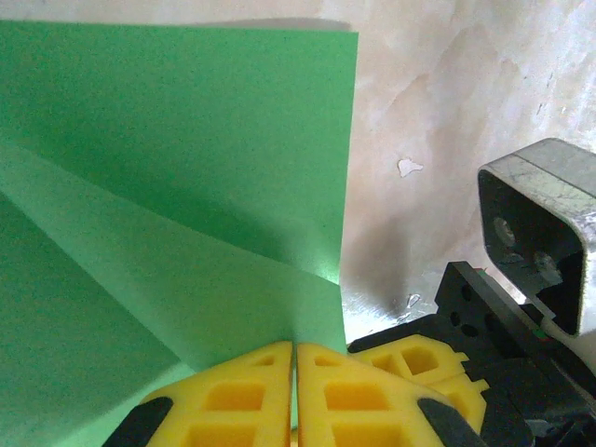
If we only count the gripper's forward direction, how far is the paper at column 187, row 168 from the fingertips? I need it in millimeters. Around 5 mm to go.
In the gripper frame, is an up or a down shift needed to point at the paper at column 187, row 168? It's up.
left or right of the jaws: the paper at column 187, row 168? I'd say left.
